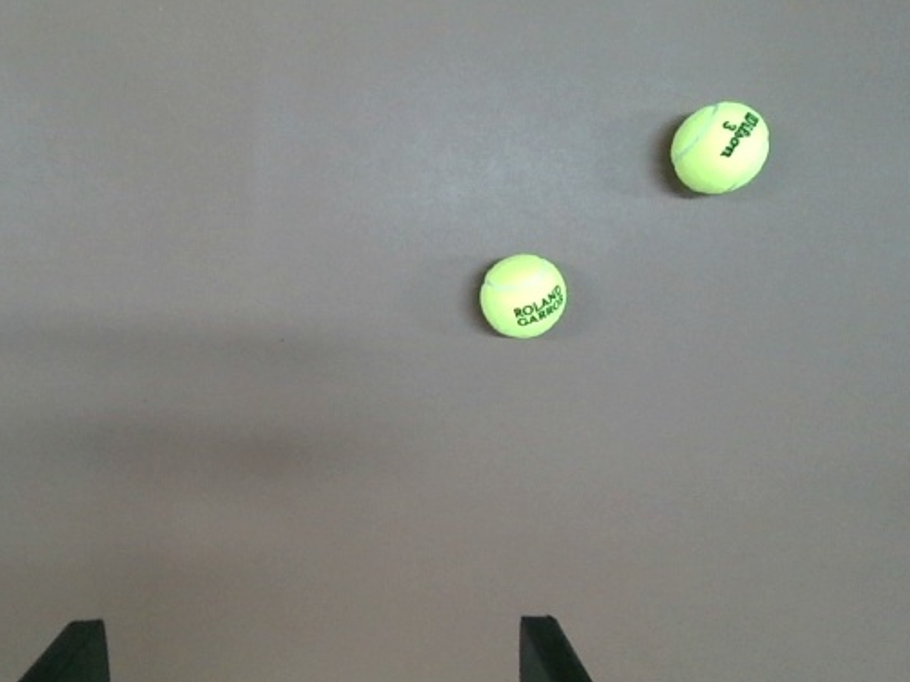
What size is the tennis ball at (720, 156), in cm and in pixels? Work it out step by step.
Real span ~ 6.6 cm
Edges: (720, 104), (720, 192)
Span in pixels = 192 - 104 = 88 px
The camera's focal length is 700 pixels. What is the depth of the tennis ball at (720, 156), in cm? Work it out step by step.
Depth = focal length * real span / span in pixels = 700 * 6.6 / 88 = 52.5 cm
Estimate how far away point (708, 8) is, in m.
0.563
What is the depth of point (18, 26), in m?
0.579
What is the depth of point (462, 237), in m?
0.602
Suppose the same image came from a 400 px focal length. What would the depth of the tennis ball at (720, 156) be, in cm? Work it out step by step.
Depth = focal length * real span / span in pixels = 400 * 6.6 / 88 = 30.0 cm
